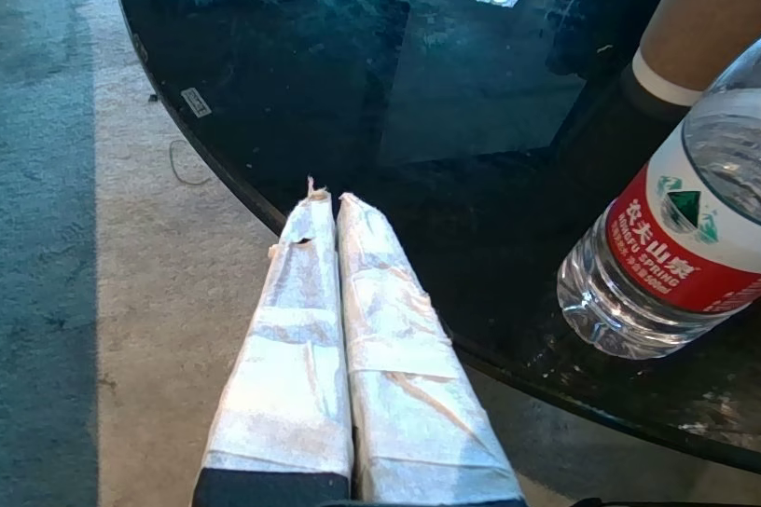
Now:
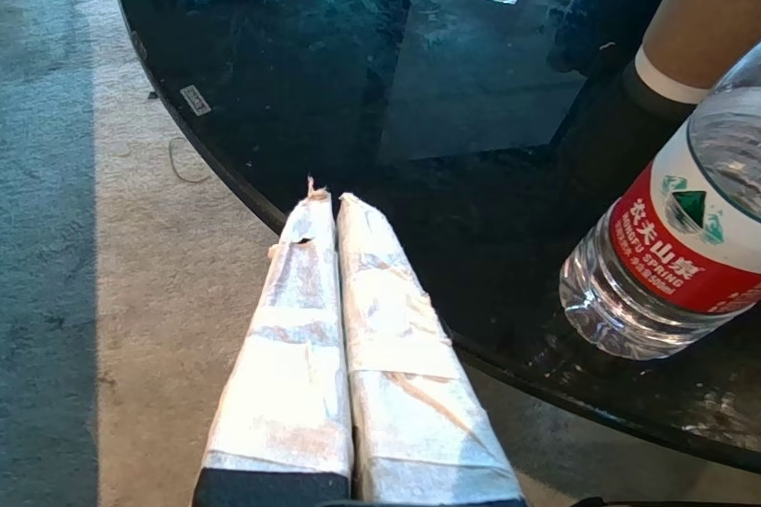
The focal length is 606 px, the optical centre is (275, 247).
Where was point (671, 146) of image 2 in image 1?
[666, 148]
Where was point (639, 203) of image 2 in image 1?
[635, 204]
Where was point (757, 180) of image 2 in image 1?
[751, 180]
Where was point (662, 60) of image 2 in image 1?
[659, 62]
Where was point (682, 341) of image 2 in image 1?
[678, 341]
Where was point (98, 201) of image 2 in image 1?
[98, 203]
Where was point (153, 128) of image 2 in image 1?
[153, 130]
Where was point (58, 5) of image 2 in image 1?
[59, 8]
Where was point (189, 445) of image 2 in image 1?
[189, 447]
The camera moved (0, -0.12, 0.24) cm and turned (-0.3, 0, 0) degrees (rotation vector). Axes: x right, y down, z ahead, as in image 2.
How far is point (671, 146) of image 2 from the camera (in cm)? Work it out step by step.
In image 1: (666, 148)
Lens distortion: small
Corrected for the turn = (666, 148) rotated by (0.3, 0, 0) degrees = (666, 145)
Parallax in x = 666 - 671 = -5 px, too small to triangulate
Depth: about 21.5 cm
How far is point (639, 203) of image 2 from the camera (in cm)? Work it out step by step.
In image 1: (635, 204)
Lens distortion: small
Corrected for the turn = (635, 204) rotated by (0.3, 0, 0) degrees = (635, 201)
Parallax in x = 635 - 639 = -4 px, too small to triangulate
Depth: about 23.0 cm
